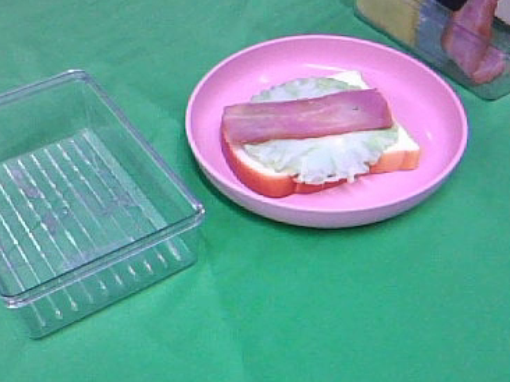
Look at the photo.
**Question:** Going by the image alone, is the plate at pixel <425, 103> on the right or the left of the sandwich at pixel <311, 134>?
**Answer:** right

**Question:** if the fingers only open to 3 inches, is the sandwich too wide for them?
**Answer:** yes

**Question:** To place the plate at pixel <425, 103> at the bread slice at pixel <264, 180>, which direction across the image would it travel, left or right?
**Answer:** left

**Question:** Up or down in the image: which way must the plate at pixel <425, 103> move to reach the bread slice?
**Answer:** down

